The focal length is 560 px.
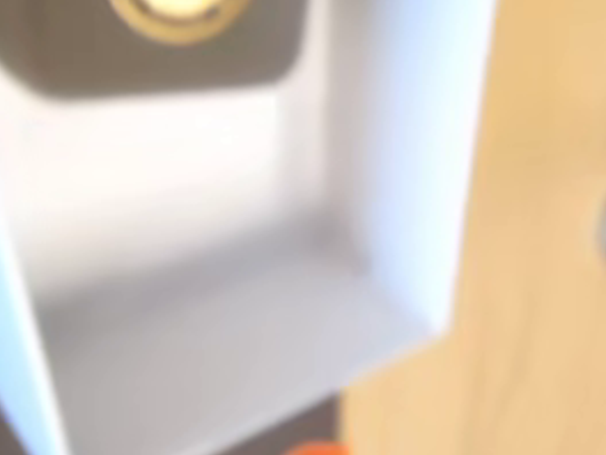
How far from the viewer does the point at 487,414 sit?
17.41 inches

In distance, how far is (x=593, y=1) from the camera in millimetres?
326

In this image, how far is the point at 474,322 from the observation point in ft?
1.27

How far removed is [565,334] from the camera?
0.45 meters

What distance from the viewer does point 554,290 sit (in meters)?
0.42

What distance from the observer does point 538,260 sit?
0.40 meters

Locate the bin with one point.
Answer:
(191, 332)

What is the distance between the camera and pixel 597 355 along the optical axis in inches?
19.16
